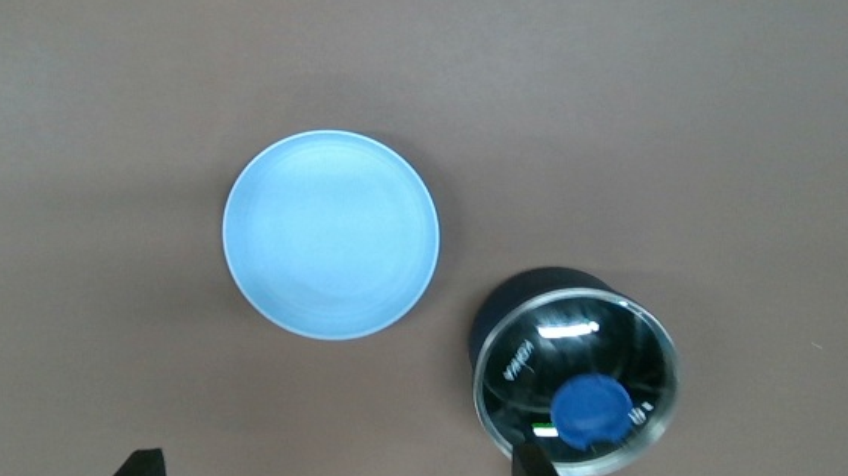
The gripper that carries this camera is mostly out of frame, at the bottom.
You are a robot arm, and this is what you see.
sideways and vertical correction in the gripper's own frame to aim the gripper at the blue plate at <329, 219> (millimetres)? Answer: 31 to the left / 37 up
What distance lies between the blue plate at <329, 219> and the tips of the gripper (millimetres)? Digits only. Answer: 403
